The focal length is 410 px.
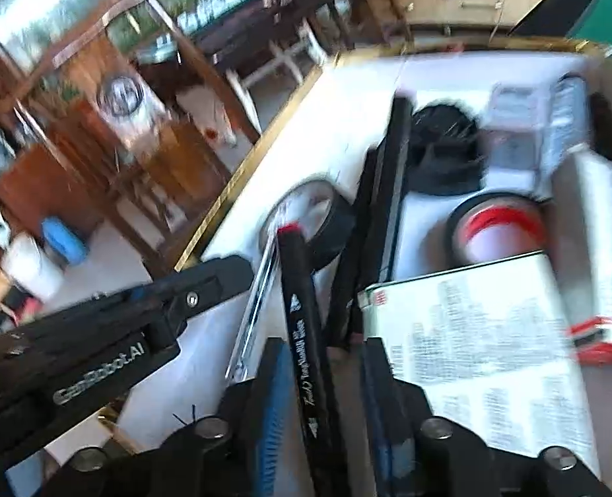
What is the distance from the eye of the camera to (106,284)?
1911 mm

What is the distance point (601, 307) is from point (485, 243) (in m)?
0.079

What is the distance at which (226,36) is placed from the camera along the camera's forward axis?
1224 mm

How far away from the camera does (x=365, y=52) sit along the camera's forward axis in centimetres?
29.4

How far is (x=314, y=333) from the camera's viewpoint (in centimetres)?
16.4

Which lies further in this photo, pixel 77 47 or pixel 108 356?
pixel 77 47

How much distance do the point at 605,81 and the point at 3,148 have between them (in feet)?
9.186

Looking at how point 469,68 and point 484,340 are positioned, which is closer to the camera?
point 484,340

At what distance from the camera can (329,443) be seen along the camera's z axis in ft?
0.461

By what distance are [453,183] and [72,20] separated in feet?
9.038

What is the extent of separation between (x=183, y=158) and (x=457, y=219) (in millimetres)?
738

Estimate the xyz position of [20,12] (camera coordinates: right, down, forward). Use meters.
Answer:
(-1.809, -1.475, 1.758)

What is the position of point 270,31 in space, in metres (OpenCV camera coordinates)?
(-0.133, -0.776, 1.310)

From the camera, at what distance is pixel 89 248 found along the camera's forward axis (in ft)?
7.482

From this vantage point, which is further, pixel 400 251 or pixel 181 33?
pixel 181 33

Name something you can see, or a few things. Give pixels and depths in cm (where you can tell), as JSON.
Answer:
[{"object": "long black bar", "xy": [381, 199], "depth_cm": 20.2}, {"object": "white printed box", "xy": [474, 344], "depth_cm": 12.7}, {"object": "clear pen", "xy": [254, 308]}, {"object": "red-cored tape roll", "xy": [500, 219], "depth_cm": 19.1}]

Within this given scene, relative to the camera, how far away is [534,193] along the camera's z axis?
0.625 ft

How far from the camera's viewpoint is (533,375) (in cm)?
11.1
